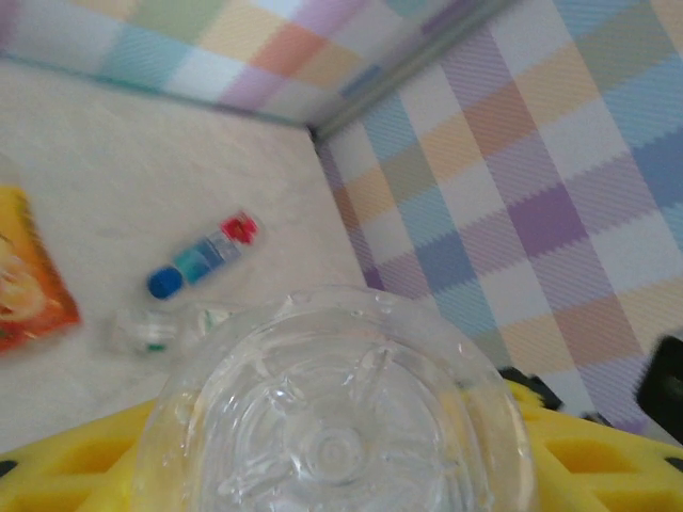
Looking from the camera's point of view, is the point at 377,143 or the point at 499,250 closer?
the point at 499,250

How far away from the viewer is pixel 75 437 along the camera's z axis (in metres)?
0.070

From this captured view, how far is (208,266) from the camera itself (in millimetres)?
460

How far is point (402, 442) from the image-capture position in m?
0.084

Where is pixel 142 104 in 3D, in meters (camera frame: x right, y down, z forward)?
(-0.244, -0.194, 0.525)

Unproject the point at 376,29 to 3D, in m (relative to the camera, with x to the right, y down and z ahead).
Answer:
(0.061, -0.340, 0.621)

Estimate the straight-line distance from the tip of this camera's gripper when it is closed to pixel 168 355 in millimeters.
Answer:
385

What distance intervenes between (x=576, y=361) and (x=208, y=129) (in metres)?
0.638

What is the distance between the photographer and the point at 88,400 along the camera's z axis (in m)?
0.362

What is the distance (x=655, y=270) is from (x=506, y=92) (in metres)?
0.331

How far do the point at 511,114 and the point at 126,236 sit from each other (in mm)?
570

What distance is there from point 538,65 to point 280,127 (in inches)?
16.34

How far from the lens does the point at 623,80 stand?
1.821 ft

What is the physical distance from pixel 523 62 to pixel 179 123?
51.0cm

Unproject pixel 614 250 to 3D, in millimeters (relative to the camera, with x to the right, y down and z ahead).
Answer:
(390, -10, 581)

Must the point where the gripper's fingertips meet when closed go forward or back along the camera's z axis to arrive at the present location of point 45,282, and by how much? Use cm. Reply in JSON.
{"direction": "forward", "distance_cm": 22.7}

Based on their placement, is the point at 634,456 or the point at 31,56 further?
the point at 31,56

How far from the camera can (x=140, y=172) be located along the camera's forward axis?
0.487 meters

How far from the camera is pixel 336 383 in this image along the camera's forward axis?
0.298ft

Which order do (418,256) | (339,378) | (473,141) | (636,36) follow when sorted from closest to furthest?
(339,378)
(636,36)
(473,141)
(418,256)

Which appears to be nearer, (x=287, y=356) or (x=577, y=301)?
(x=287, y=356)

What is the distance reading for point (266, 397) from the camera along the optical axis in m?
0.088

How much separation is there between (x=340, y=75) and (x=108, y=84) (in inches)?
14.16

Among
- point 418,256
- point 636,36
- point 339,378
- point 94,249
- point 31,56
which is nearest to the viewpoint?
point 339,378

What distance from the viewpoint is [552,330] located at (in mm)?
637

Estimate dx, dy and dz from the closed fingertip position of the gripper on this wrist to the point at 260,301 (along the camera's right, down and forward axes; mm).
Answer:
(-98, 22, 457)

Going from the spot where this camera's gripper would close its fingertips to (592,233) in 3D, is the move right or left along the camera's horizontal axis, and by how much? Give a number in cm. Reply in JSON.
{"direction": "right", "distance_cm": 36.7}
